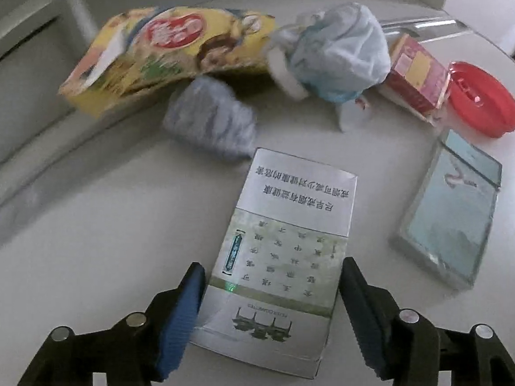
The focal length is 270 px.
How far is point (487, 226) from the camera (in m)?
0.12
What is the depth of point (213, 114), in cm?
13.3
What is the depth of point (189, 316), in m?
0.09
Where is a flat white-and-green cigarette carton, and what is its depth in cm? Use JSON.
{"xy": [284, 260], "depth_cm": 11.4}
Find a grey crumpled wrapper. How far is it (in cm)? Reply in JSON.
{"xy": [215, 122], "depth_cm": 13.5}
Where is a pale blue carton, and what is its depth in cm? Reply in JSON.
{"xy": [450, 211], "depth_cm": 12.8}
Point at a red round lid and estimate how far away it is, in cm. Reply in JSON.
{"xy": [484, 98], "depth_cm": 17.9}
